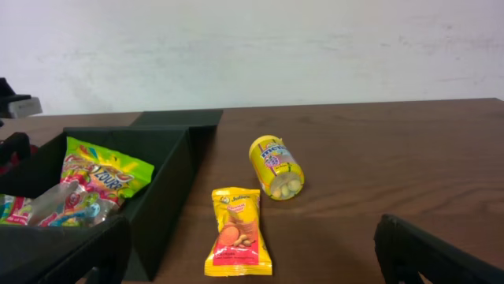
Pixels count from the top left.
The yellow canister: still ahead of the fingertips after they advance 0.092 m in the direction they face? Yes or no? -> Yes
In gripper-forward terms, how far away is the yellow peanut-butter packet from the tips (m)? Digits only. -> 0.107
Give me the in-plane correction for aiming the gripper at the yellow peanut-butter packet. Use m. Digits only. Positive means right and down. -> -0.011, 0.135
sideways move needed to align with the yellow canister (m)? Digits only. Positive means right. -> 0.034
